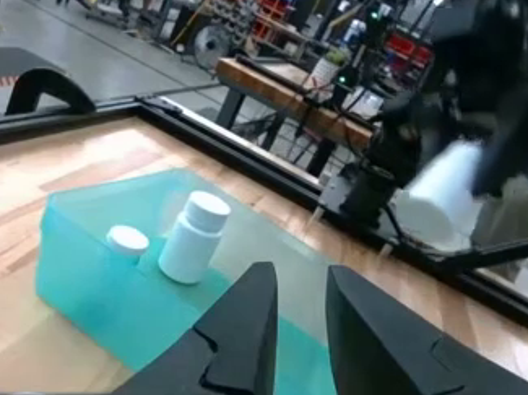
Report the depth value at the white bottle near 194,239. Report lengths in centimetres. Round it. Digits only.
43

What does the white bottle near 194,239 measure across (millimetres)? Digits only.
39

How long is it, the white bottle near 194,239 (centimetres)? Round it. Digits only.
8

